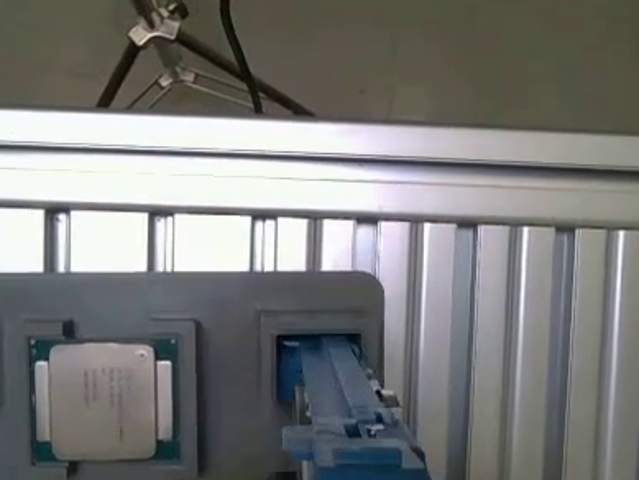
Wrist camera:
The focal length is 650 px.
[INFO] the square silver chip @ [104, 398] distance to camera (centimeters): 22.6
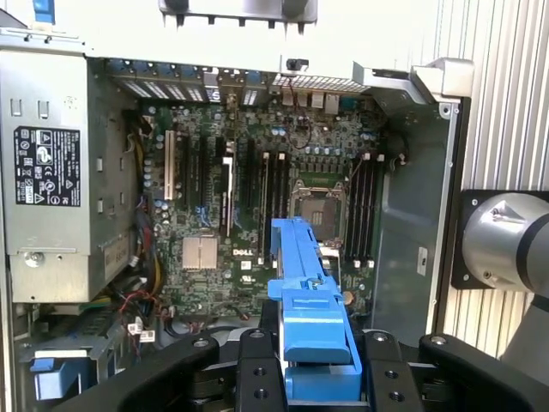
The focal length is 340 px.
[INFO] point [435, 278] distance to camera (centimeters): 34.1
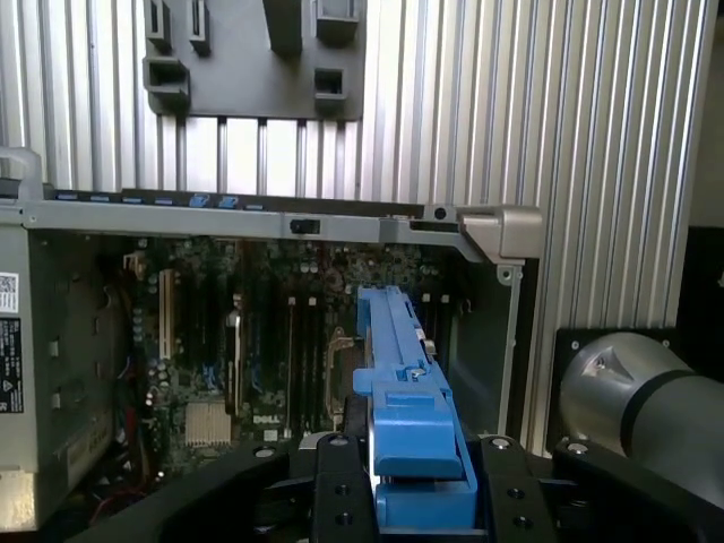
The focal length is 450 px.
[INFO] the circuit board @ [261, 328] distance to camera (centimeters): 45.1
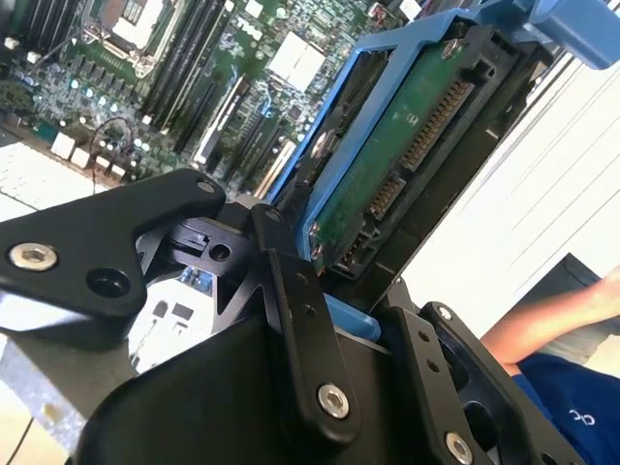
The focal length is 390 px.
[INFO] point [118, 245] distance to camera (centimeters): 7.7
